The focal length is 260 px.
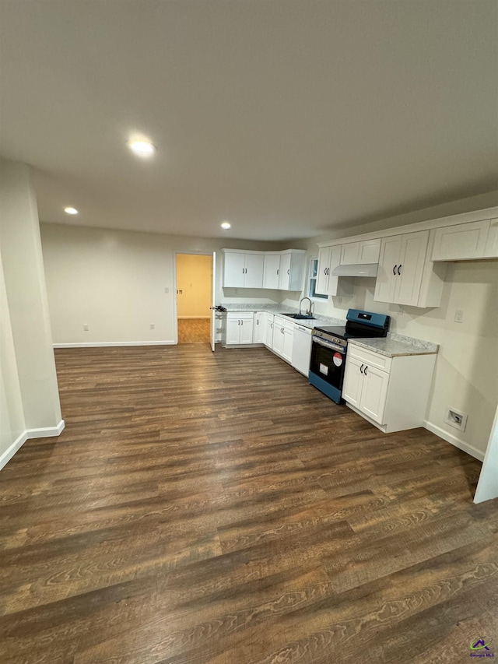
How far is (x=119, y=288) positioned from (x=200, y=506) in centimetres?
494

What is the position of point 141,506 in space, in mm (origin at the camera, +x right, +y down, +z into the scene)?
(-771, 1247, 1837)

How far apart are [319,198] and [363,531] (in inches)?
116

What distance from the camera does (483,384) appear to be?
2455mm

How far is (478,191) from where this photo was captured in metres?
2.37

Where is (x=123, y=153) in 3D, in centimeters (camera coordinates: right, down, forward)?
(-94, -133, 192)

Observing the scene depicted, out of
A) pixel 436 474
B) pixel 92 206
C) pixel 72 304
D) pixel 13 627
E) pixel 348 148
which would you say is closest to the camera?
pixel 13 627

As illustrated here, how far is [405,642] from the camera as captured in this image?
1.19 metres

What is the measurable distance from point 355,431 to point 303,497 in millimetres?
1174

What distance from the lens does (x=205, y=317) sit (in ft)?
32.1

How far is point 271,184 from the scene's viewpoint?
7.94 ft

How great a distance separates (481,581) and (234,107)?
2.94m

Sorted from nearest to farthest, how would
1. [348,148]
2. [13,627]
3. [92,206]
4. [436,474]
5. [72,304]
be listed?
[13,627]
[348,148]
[436,474]
[92,206]
[72,304]

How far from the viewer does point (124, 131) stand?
5.27ft

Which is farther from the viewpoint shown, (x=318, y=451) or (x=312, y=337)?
(x=312, y=337)

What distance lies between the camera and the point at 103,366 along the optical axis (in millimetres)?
4508

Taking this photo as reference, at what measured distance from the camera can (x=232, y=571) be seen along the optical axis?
4.74 feet

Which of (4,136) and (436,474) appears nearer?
(4,136)

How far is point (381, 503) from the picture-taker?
1.94 meters

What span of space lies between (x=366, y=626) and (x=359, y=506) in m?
0.72

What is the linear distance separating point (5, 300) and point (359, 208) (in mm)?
3703

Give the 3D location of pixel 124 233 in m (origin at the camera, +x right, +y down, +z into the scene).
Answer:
(-2.59, -2.06, 5.35)

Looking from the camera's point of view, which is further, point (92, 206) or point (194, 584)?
point (92, 206)
